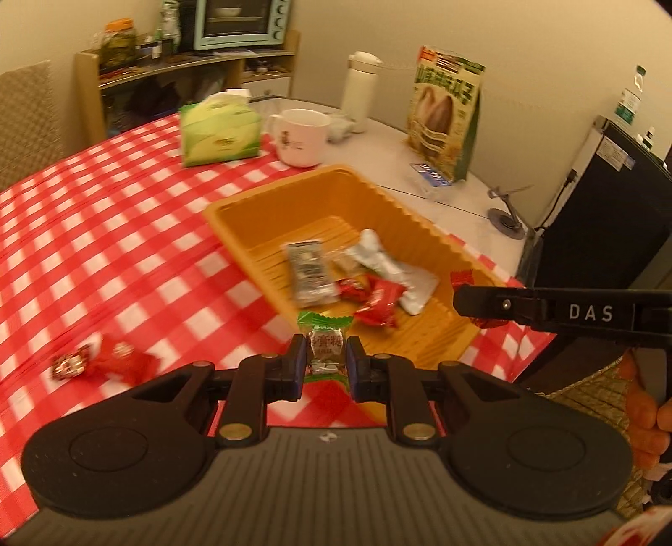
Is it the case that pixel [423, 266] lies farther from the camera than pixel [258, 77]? no
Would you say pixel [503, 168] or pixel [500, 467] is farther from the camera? pixel [503, 168]
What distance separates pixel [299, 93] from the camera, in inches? approximately 52.0in
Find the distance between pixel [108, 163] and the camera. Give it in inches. approximately 17.8in
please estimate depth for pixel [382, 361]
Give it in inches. approximately 4.0in
